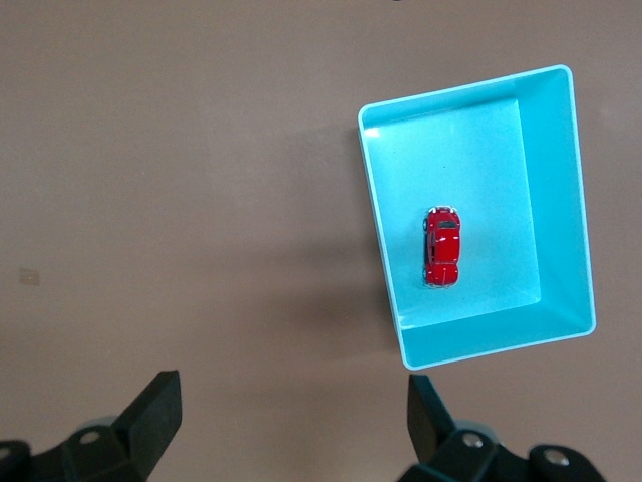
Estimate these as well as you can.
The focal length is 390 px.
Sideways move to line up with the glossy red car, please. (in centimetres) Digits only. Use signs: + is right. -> 17.3
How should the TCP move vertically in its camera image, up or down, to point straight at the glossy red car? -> up
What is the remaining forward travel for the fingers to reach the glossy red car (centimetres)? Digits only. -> 35.9
